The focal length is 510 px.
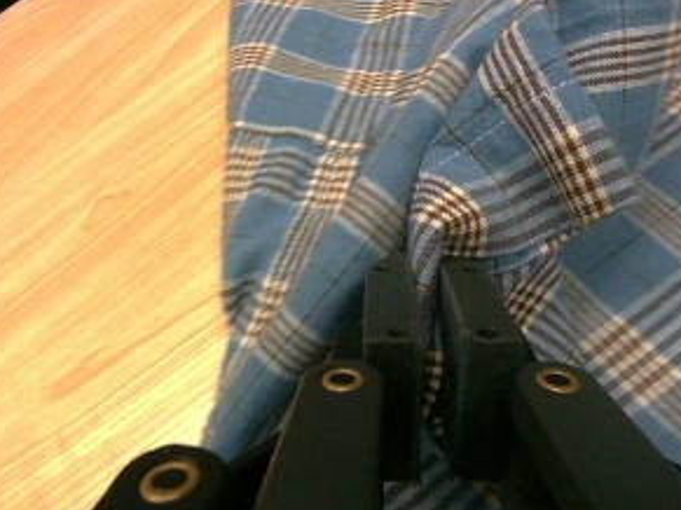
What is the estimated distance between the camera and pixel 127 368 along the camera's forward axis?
0.160 metres

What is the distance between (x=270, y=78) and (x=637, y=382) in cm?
15.4

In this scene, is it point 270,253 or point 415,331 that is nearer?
point 415,331

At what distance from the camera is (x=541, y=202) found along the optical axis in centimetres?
10.5

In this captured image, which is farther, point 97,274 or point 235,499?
point 97,274

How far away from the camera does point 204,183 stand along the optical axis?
184 mm

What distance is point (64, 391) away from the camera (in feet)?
0.538

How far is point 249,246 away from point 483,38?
0.087 meters

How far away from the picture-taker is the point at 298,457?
5.6cm

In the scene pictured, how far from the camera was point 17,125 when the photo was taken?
241 millimetres

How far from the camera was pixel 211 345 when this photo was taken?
0.153m

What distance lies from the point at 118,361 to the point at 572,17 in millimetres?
165

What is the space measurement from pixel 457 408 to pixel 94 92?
224 mm

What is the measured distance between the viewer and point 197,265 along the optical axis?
6.64 inches

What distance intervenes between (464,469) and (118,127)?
19.7 centimetres

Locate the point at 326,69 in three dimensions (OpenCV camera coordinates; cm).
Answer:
(-0.5, -6.7, 18.2)

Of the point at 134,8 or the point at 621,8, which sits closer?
the point at 621,8

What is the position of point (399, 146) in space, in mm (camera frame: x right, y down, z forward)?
(14, -26, 122)

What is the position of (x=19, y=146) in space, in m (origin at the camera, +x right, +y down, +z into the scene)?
(-0.142, -0.048, 0.233)

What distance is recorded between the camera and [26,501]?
0.151m

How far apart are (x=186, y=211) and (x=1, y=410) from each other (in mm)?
87

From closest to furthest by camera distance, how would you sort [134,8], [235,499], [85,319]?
1. [235,499]
2. [85,319]
3. [134,8]

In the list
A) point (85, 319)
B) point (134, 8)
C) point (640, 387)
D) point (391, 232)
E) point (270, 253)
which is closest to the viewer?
point (640, 387)
